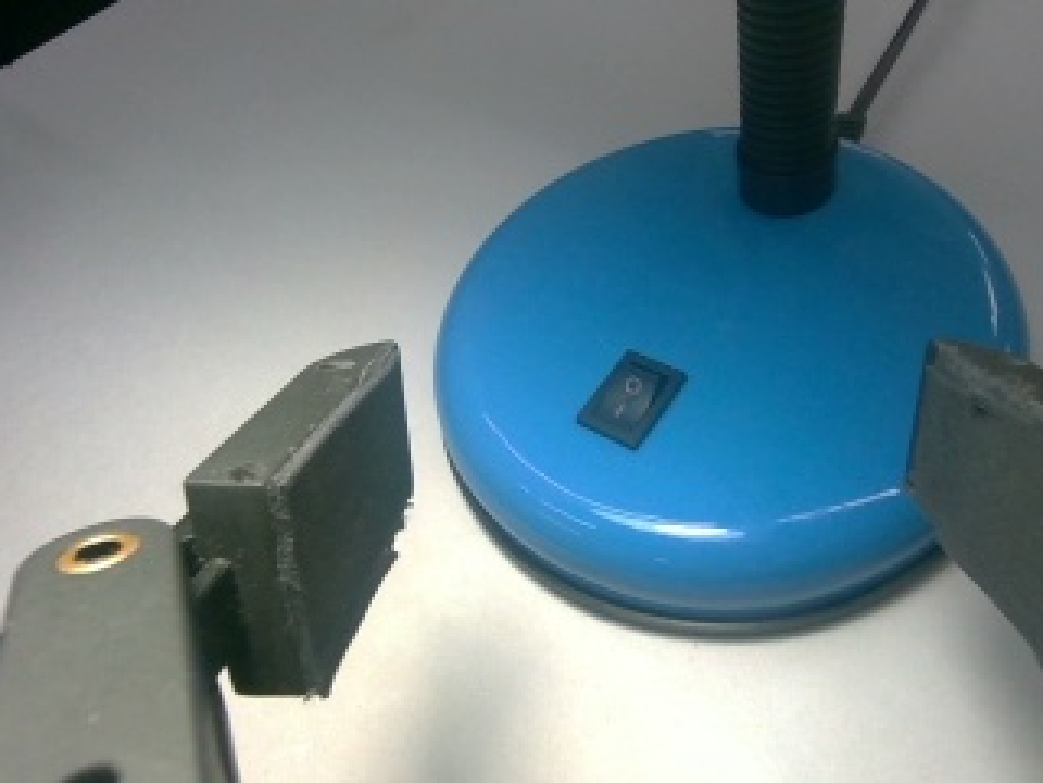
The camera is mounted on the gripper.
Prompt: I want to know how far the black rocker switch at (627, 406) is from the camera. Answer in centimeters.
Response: Close to 15.0 centimeters.

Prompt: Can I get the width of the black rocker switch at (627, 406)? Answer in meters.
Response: About 0.014 meters.

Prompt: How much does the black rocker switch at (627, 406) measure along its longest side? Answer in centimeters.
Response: I'd guess 2.0 centimeters.

